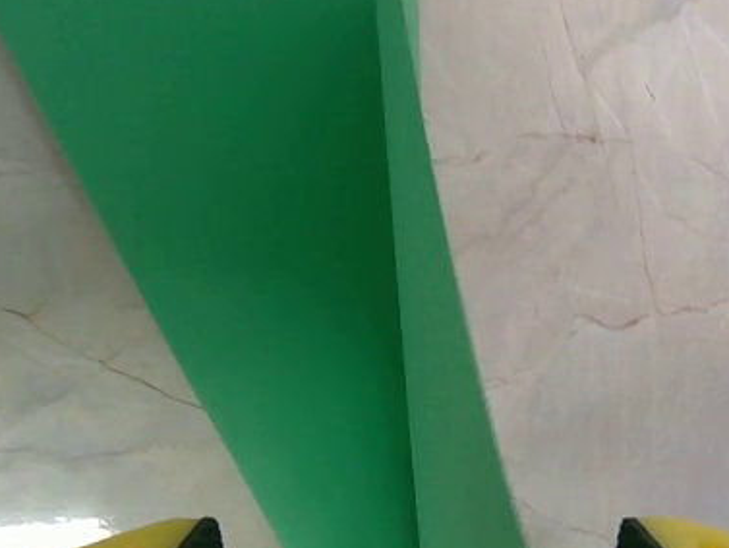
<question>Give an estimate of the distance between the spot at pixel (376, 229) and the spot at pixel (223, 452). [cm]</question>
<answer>5.3</answer>
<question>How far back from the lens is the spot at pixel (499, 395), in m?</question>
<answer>0.184</answer>
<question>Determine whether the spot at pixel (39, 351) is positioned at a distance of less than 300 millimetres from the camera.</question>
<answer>Yes.</answer>
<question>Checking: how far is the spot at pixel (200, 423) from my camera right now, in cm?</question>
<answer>14.4</answer>
